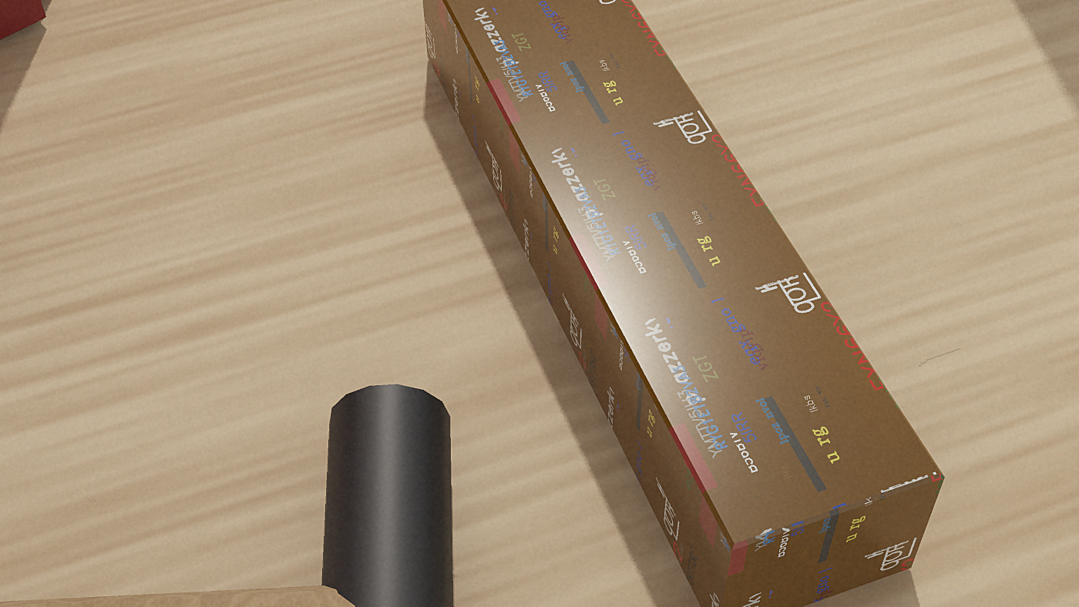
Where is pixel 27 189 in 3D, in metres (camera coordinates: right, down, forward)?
(-0.137, -0.030, 0.394)

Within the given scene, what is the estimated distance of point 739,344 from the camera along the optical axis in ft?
1.019

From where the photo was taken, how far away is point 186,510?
1.080 ft

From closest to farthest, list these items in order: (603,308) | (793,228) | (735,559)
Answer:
(735,559) → (603,308) → (793,228)

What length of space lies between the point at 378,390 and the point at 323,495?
1.24 inches

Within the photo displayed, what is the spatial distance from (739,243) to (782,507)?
0.069 metres

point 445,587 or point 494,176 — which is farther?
point 494,176

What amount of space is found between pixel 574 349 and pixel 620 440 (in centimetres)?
2.9

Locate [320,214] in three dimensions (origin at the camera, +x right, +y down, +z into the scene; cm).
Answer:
(-5.8, -2.3, 38.7)

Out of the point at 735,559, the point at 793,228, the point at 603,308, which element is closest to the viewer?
the point at 735,559

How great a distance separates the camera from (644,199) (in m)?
0.338

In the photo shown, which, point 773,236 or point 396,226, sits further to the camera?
point 396,226

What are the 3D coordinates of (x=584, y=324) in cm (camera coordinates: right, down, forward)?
(1.0, 0.5, 33.9)

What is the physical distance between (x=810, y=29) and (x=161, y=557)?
0.239 meters

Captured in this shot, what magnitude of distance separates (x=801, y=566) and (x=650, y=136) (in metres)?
0.111

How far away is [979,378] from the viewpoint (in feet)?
1.151

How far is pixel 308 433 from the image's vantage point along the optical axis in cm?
34.2

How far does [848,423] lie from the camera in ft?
0.976

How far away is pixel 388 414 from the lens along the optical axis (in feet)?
1.028

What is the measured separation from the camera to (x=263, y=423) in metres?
0.344

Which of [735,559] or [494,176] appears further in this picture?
[494,176]

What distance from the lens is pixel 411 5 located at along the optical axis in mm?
442

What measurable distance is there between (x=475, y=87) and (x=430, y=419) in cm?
10.1
